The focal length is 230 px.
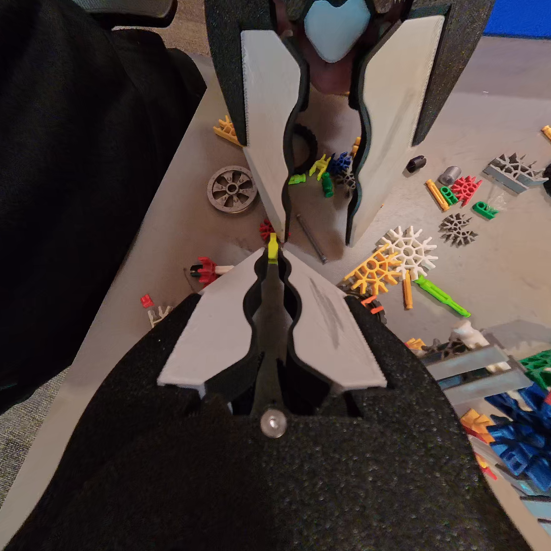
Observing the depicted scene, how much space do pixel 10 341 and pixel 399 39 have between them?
232 mm

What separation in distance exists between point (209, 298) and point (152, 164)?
0.15 metres

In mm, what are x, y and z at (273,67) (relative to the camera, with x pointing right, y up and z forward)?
(-1, 85, 95)

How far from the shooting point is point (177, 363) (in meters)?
0.07

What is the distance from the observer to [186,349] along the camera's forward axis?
7.3 cm

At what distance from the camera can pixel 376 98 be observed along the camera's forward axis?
9.6 centimetres

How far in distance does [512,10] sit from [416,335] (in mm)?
254

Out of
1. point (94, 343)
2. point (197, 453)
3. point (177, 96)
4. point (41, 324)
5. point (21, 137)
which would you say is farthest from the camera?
point (177, 96)

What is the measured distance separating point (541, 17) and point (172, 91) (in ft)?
0.99

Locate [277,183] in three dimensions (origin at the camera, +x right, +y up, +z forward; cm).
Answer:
(0.1, 4.9, 12.4)

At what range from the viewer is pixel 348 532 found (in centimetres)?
3.8

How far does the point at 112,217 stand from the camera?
0.527 feet

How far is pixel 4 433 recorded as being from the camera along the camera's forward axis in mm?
836

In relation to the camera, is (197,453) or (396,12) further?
(396,12)

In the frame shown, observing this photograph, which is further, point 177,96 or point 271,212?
point 177,96

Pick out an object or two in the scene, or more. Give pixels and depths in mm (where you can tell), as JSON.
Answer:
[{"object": "short yellow-green rod", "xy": [272, 249], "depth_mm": 145}, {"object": "grey wheel", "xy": [232, 190], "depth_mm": 179}, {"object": "small red connector", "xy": [265, 228]}]

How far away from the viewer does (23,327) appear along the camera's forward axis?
0.13 meters

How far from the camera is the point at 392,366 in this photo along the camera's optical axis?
0.07m
